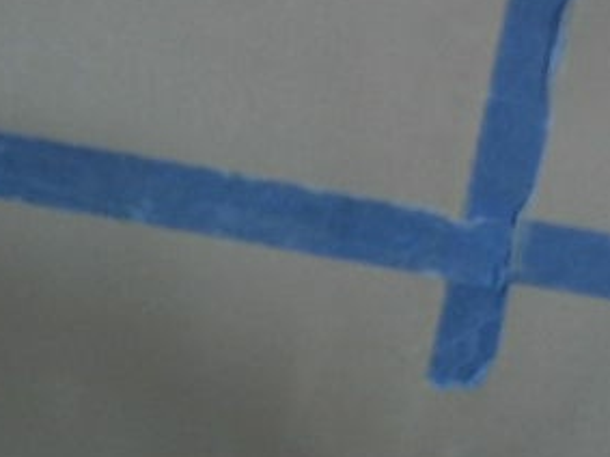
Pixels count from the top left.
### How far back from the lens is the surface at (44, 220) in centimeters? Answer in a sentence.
It's about 15.1 centimetres away.

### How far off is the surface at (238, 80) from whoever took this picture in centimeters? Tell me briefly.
Maybe 14.8 centimetres.

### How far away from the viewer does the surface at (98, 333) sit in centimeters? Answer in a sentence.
The depth is 15.4 centimetres.

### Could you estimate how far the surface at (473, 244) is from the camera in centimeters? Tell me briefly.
About 15.2 centimetres from the camera.

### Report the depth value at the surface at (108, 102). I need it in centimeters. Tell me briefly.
14.8 centimetres, roughly.

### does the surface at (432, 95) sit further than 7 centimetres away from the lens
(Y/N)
Y.

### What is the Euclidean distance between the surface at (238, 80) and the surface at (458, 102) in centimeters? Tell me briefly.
~3.3 centimetres

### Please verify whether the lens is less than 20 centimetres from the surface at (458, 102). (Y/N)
Y.

